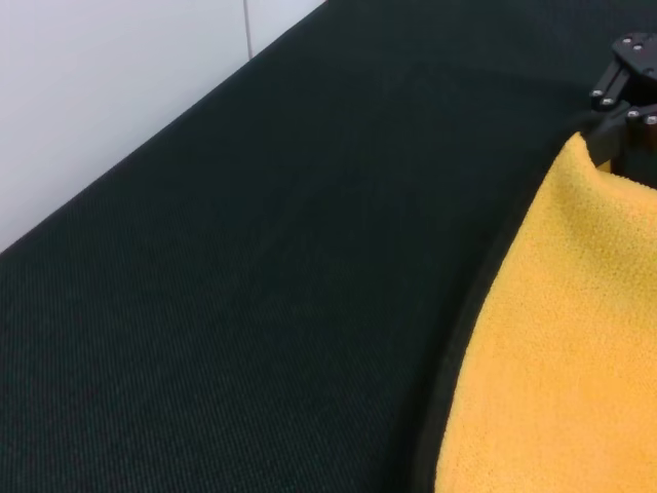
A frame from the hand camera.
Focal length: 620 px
Query: What's the camera's distance to the towel at column 554, row 339? Report lengths in inches. Reply in plain English.
Result: Its depth is about 12.8 inches.
Query: how far away is point column 295, row 356 from the camera in this shot
Report lengths in inches. Reply in plain English.
Result: It's 12.4 inches away.
Query: Which of these is closer to the viewer: point column 377, row 293 or point column 553, row 107? Reply in plain English.
Result: Point column 377, row 293 is nearer.
